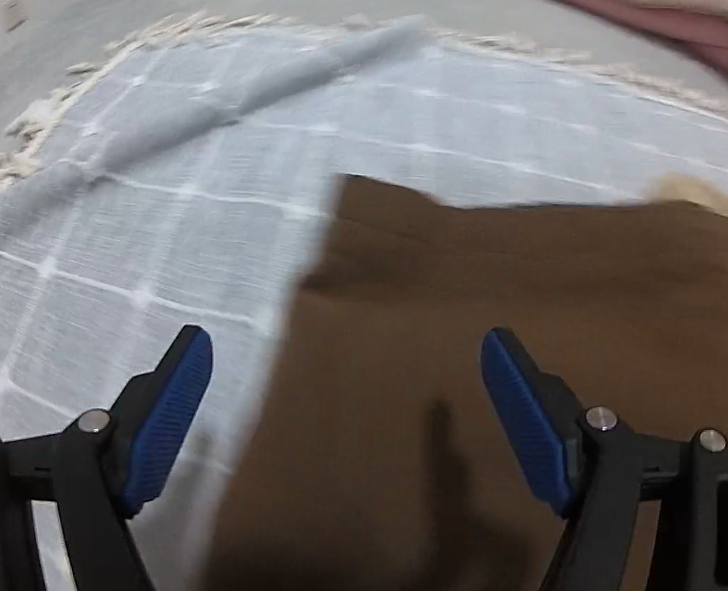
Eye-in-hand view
**the depth at pixel (x=646, y=184) in millimetres?**
around 261 mm

**Hey, which is nearer the camera, pixel (x=597, y=122) or pixel (x=626, y=71)?**
pixel (x=597, y=122)

**Is the gap between the camera and pixel (x=432, y=470) smaller than 61 mm?**
nope

**How far is pixel (x=597, y=122) to pixel (x=459, y=547) in millimetres?**
around 320 mm

